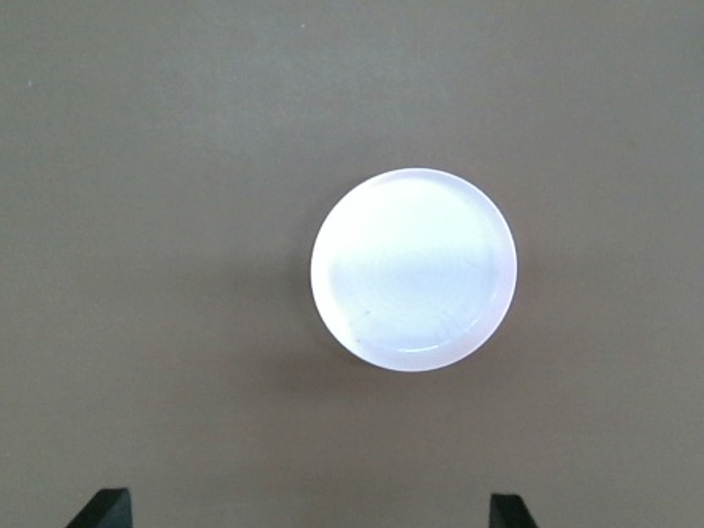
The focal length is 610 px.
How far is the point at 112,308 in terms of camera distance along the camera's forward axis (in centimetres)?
56.2

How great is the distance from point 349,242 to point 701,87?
1.125ft

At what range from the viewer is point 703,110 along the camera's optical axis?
545 millimetres

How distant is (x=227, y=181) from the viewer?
54.6cm

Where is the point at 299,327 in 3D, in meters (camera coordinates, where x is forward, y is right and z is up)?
(0.568, -0.049, -0.060)

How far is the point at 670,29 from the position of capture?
533 millimetres

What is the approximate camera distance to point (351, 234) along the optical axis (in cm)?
54.9

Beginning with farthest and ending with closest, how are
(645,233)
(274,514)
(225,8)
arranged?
(274,514) → (645,233) → (225,8)

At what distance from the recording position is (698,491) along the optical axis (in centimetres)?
59.8

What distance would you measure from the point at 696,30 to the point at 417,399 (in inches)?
16.33

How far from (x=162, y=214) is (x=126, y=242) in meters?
0.043

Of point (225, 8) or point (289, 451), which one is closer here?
point (225, 8)

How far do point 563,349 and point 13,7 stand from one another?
575 millimetres

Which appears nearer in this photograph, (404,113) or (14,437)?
(404,113)

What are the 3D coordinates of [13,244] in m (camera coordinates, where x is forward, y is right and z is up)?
(0.551, -0.307, 0.018)

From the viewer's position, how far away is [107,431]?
0.580 m

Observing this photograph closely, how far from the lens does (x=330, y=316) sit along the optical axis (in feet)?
1.812

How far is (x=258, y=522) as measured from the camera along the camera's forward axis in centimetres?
59.7

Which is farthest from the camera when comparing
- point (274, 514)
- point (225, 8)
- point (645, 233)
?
point (274, 514)

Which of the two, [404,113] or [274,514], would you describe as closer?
[404,113]

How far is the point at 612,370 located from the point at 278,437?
328 millimetres

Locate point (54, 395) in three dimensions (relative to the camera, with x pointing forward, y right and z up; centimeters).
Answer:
(57.3, -28.4, -12.5)

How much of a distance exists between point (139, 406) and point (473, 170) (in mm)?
383
